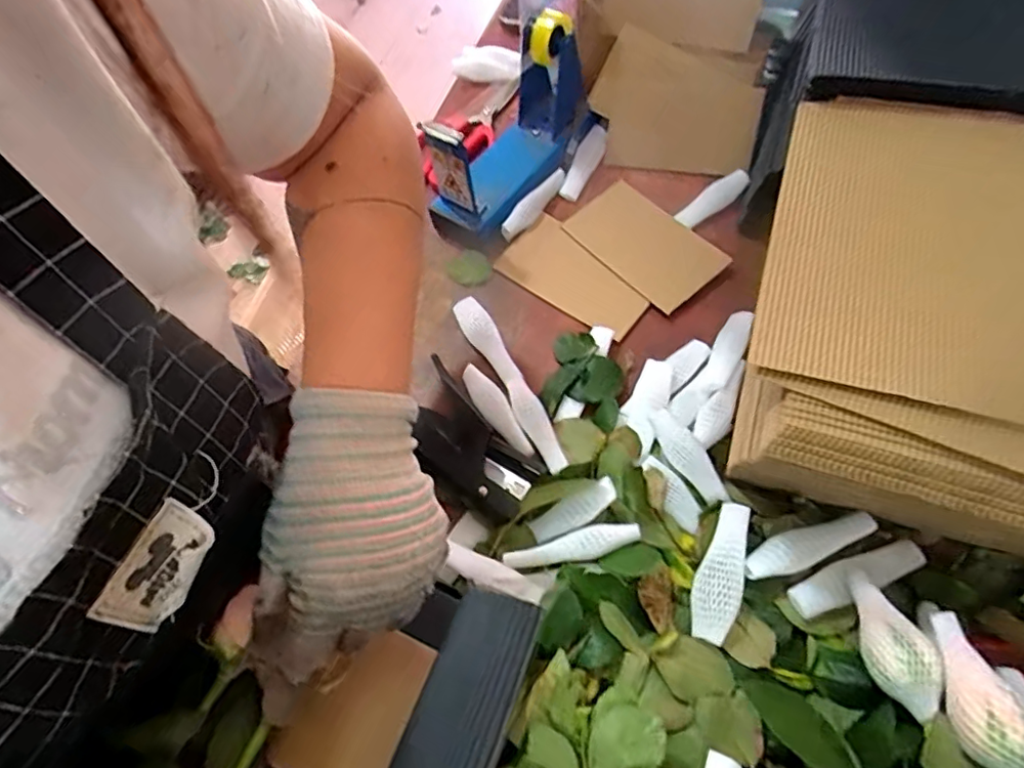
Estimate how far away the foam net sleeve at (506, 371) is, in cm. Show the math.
Endpoints: (461, 299), (564, 467)
Actual span ≈ 15.7 cm
Span in the image = √((564 − 461)² + (467 − 299)²) = 197 px
Focal length ≈ 580 px
Distance from the camera = focal length × actual span / span in the image = 580 × 15.7 / 197 = 46.2 cm
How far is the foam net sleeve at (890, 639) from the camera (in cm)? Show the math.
Endpoints: (852, 572), (922, 724)
Actual span ≈ 9.3 cm
Span in the image = √((922 − 852)² + (724 − 572)²) = 167 px
Distance from the camera = focal length × actual span / span in the image = 580 × 9.3 / 167 = 32.3 cm
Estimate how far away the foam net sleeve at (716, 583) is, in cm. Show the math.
Endpoints: (734, 502), (707, 642)
Actual span ≈ 9.1 cm
Span in the image = √((734 − 707)² + (642 − 502)²) = 143 px
Distance from the camera = focal length × actual span / span in the image = 580 × 9.1 / 143 = 36.9 cm
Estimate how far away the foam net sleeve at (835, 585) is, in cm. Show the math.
Endpoints: (794, 607), (917, 545)
Actual span ≈ 8.8 cm
Span in the image = √((917 − 794)² + (607 − 545)²) = 138 px
Distance from the camera = focal length × actual span / span in the image = 580 × 8.8 / 138 = 37.0 cm
